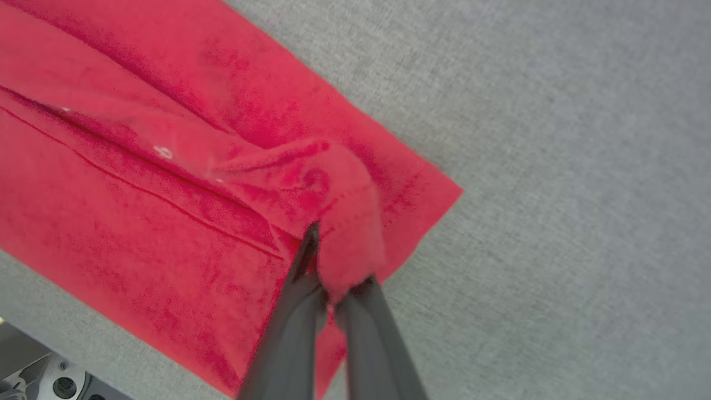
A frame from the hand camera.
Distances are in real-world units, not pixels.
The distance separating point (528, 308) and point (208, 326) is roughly 14.7 centimetres.
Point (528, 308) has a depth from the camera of 16.1 centimetres.
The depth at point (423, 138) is 15.1 centimetres.
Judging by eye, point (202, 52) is 13.8 centimetres from the camera.
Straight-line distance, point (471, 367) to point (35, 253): 21.1 centimetres.
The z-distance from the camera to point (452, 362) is 16.1 centimetres.
